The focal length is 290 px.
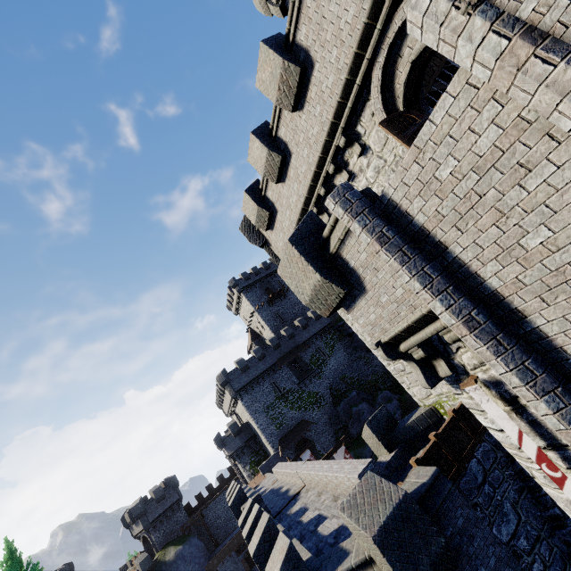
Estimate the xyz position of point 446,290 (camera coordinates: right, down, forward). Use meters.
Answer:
(2.63, 0.08, 4.66)

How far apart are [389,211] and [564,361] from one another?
3.45 m

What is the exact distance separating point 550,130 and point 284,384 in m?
42.5

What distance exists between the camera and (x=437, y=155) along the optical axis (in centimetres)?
421

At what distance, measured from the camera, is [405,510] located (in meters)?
6.57

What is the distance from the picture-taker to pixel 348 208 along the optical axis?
537cm

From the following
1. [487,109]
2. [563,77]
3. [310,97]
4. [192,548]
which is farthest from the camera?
[192,548]

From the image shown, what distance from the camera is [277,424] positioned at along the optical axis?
3928 centimetres

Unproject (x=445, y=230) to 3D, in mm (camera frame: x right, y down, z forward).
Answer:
(2594, -889, 4625)

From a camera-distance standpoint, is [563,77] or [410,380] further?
[410,380]

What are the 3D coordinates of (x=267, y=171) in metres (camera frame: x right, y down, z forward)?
(-0.77, -4.77, 11.98)

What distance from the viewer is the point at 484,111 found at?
3.58 m

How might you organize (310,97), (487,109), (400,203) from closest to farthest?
(487,109) < (400,203) < (310,97)

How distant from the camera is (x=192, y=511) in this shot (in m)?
44.8

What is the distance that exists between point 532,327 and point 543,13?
12.4 ft

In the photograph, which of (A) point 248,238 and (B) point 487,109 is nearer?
(B) point 487,109

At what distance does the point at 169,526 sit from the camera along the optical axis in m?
40.6

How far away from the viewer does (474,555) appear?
22.4 feet

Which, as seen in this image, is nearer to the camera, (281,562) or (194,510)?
(281,562)

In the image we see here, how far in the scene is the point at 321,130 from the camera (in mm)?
9430

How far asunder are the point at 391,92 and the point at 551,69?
5964 millimetres

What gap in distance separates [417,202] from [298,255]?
2658 mm

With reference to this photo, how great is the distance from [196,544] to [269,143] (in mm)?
49849
